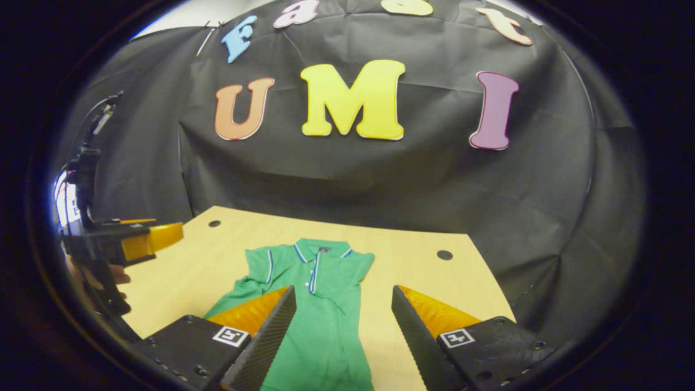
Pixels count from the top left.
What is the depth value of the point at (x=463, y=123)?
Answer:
The camera is 495 mm from the point at (x=463, y=123).
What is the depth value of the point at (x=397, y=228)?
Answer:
The camera is 731 mm from the point at (x=397, y=228).
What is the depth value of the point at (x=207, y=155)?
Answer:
The camera is 781 mm from the point at (x=207, y=155).
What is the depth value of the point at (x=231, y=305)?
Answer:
The camera is 320 mm from the point at (x=231, y=305).
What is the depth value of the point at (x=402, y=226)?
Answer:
The camera is 723 mm from the point at (x=402, y=226).
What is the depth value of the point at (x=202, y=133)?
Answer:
The camera is 723 mm from the point at (x=202, y=133).
